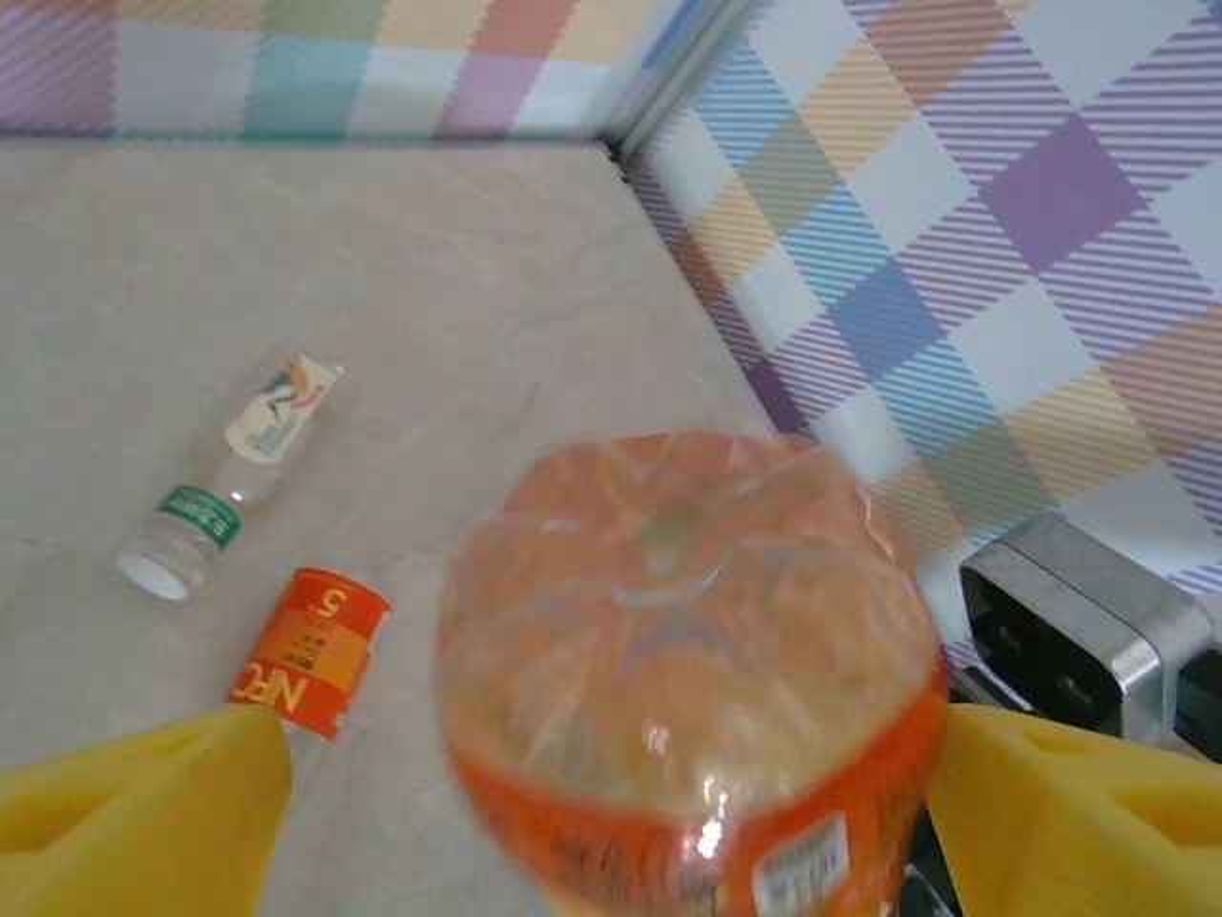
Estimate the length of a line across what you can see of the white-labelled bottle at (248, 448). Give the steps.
True span ≈ 15.8 cm
Edge pixels: (144, 588), (319, 356)
Apparent span = √((319 − 144)² + (588 − 356)²) = 291 px
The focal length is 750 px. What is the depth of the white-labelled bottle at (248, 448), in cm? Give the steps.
Distance = focal length × true span / apparent span = 750 × 15.8 / 291 = 40.7 cm
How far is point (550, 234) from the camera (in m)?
0.703
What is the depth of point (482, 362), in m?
0.592
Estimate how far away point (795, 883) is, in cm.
7.9
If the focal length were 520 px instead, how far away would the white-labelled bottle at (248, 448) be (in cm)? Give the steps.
Distance = focal length × true span / apparent span = 520 × 15.8 / 291 = 28.2 cm
